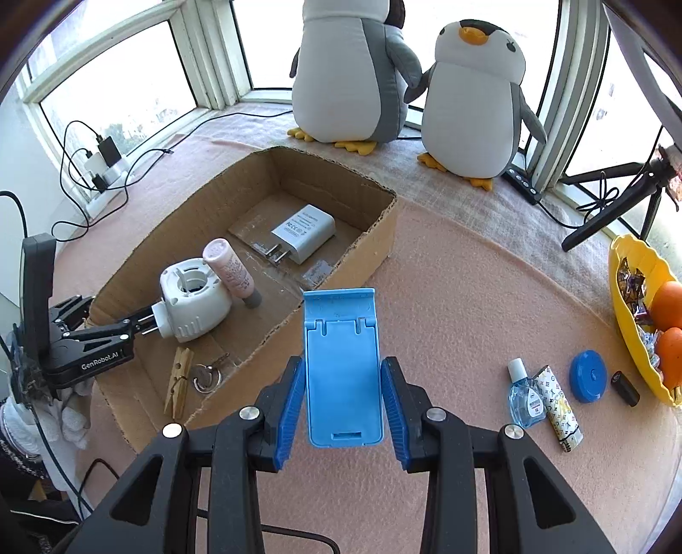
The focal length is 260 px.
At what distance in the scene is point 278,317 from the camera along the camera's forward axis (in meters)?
0.209

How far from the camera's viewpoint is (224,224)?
256 mm

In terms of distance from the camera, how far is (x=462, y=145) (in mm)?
245

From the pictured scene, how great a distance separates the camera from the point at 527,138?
262 mm

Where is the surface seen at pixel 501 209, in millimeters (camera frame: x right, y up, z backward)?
(190, 104, -262)

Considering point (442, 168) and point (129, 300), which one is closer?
point (129, 300)

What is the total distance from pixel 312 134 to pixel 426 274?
0.272 meters

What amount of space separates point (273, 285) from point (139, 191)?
1.287 feet

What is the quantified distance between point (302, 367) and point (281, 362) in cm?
6.1

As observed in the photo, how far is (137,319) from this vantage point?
17.7cm

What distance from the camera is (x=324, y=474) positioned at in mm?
153

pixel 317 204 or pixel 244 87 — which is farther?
pixel 244 87

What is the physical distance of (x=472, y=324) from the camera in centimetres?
19.7

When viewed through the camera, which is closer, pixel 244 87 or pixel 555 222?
pixel 555 222

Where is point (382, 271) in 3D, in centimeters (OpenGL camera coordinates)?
(3.5, 2.1, -22.7)

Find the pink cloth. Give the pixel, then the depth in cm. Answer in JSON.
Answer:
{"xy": [469, 298], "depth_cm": 20.8}

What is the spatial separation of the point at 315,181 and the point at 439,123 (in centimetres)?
16.5

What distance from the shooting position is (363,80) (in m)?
0.241
